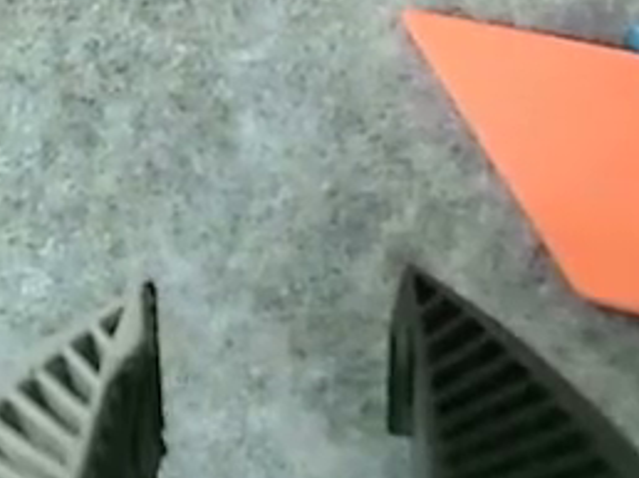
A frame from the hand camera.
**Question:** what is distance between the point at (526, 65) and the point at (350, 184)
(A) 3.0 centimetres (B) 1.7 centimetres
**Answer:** (A) 3.0 centimetres

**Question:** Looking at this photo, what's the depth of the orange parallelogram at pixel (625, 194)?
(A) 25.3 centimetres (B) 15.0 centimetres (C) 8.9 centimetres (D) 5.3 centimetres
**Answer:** (B) 15.0 centimetres

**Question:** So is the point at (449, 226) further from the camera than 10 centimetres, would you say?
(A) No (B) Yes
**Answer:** (B) Yes

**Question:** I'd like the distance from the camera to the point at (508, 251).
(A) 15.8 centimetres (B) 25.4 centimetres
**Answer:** (A) 15.8 centimetres

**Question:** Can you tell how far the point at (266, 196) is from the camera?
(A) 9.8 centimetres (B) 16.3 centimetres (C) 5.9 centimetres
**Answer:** (B) 16.3 centimetres

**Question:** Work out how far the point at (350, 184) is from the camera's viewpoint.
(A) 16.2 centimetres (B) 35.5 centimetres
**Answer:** (A) 16.2 centimetres

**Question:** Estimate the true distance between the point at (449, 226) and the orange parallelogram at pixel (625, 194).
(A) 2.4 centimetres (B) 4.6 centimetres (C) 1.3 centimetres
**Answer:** (A) 2.4 centimetres

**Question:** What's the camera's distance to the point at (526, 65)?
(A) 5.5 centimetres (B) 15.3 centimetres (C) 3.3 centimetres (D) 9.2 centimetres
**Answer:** (B) 15.3 centimetres

